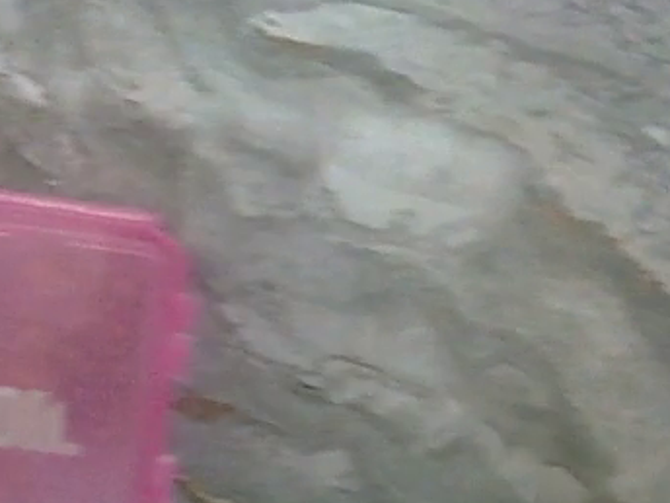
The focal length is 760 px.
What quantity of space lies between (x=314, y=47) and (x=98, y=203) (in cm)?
3.3

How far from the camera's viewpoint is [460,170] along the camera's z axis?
0.097 m

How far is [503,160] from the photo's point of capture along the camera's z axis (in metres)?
0.097

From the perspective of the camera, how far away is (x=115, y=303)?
74 millimetres

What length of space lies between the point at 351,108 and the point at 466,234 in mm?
21

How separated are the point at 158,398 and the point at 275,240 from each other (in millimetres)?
27

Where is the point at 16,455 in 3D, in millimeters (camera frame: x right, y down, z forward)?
(-31, 20, 71)

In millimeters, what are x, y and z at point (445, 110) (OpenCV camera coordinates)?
(13, -17, 96)

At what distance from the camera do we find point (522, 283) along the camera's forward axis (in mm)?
98

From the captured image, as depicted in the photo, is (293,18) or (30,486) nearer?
(30,486)

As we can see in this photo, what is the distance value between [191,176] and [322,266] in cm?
2.0

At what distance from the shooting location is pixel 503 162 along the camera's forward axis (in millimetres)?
97

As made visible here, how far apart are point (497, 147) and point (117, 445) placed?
5.8 cm

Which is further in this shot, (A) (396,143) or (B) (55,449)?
(A) (396,143)

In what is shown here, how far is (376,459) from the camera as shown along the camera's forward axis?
0.095 m

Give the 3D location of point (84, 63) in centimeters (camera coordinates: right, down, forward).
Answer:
(-3.1, -2.3, 9.2)

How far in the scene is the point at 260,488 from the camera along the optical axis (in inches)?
3.70

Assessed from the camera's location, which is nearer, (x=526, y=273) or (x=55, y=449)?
(x=55, y=449)

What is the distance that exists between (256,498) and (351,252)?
0.108 feet

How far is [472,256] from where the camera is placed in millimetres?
97

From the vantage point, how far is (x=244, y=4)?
94mm
